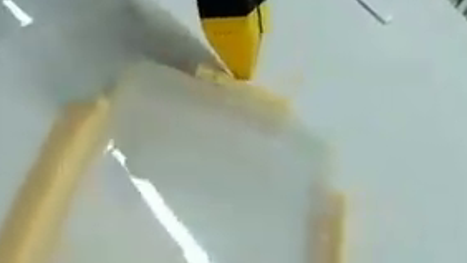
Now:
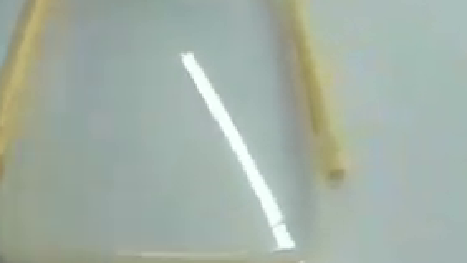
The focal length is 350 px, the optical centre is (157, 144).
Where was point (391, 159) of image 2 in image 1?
out of view
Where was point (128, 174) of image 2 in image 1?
out of view
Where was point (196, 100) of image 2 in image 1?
out of view
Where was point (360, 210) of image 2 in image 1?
out of view
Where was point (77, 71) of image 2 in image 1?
out of view
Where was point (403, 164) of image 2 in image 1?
out of view
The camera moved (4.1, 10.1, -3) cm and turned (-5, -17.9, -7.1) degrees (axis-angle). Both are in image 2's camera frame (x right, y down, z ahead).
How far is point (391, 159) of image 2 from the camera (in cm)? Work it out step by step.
Match in image 1: out of view, so can't triangulate
Estimated depth ≈ 14.5 cm
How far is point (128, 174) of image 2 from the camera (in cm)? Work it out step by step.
Match in image 1: out of view, so can't triangulate
Estimated depth ≈ 14.2 cm
